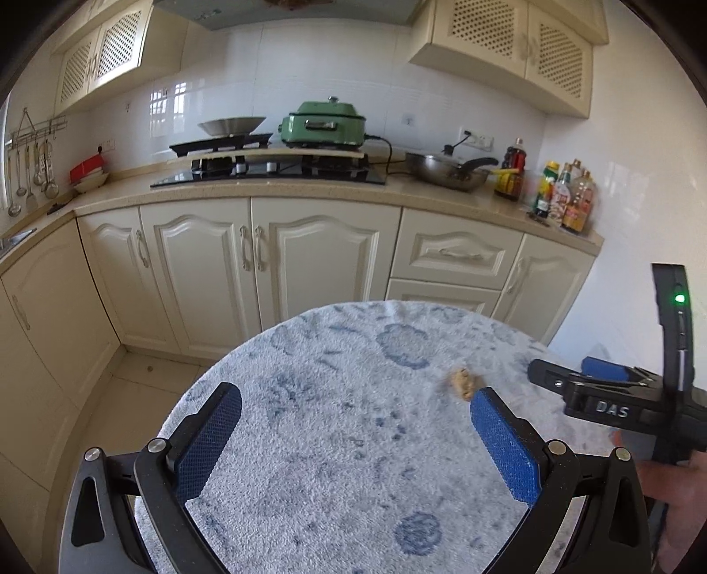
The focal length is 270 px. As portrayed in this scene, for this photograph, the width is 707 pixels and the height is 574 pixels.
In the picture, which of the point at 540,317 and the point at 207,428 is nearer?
the point at 207,428

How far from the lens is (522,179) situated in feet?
3.03

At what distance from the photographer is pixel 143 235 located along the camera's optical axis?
0.67 meters

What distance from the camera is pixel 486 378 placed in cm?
29.7

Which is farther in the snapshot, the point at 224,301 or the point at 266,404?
the point at 224,301

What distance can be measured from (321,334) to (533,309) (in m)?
0.92

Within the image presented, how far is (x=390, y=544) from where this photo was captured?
0.15 meters

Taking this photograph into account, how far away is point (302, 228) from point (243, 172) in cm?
26.9

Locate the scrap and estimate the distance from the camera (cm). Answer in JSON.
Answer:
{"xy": [462, 383], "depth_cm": 27.4}

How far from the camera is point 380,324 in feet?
1.17

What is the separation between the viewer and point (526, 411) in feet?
0.84

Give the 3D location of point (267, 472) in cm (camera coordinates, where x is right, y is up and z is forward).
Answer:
(-7.2, -13.5, 19.0)

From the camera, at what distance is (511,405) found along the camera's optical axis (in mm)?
264

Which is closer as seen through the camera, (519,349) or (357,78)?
(519,349)

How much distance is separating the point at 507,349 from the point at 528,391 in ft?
0.25

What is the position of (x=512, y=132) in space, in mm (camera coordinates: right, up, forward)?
(765, 853, 961)

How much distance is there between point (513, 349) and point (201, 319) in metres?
0.95

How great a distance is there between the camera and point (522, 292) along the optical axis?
842 millimetres
